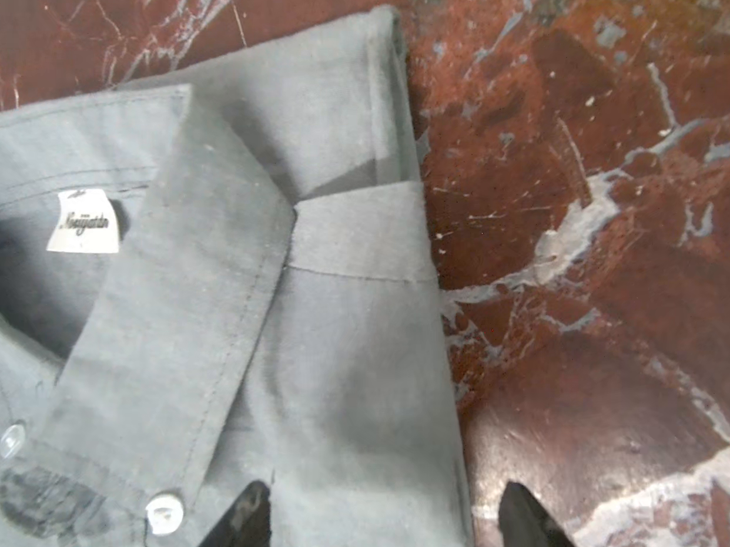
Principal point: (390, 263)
### Please report the offset of the label from the fingertips as a signed x, y, z triple in millimeters along the camera axes x right, y down, z forward.
[-111, -65, 58]

### Determine where the button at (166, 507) lies with respect to the gripper's fingertips, reporting x, y, z in millimeters with camera axes x right, y down, z forward.
[-66, 18, 30]

